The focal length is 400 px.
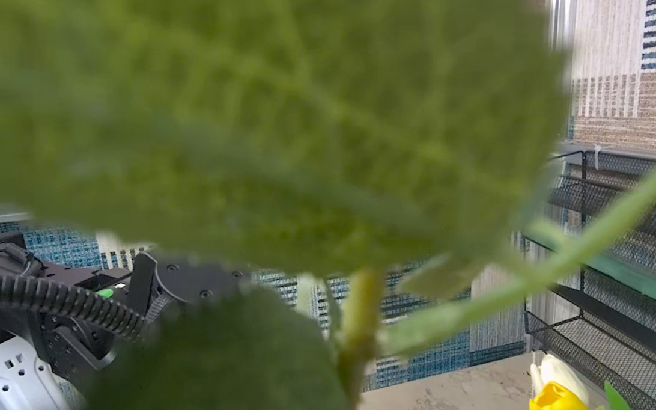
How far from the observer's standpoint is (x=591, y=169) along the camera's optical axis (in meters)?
0.702

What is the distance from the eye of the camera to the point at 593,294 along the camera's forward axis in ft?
2.474

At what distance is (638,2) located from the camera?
0.625 meters

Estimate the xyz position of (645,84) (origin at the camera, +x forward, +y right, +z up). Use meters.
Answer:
(0.633, 0.480, 0.169)

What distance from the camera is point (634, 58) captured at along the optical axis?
64.3 centimetres

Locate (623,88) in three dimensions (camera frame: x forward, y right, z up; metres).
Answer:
(0.668, 0.472, 0.172)

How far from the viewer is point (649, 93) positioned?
24.69 inches

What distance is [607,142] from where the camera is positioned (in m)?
0.707

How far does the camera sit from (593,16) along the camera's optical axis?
702 millimetres

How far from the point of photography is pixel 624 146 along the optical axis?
0.677 metres

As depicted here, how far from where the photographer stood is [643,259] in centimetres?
66.7
